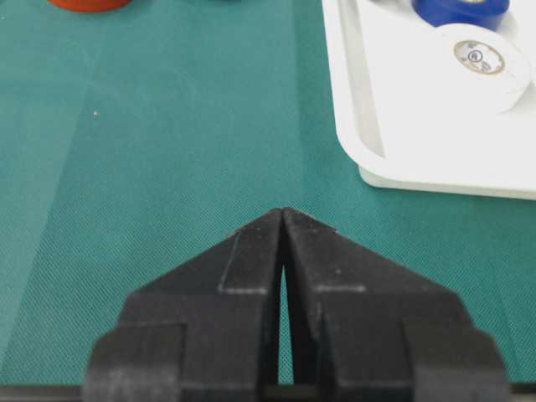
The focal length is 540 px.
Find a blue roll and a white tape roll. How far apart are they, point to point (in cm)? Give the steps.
Blue roll: at (484, 12), depth ≈ 40.2 cm
White tape roll: at (484, 79), depth ≈ 36.3 cm
Difference in the image plane ≈ 6.1 cm
Depth difference = 40.2 - 36.3 = 3.9 cm
Straight-line distance = √(difference in the image plane² + depth difference²) = √(6.1² + 3.9²) = 7.2 cm
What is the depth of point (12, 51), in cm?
34.9
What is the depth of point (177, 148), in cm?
31.7
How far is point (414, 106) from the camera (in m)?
0.36
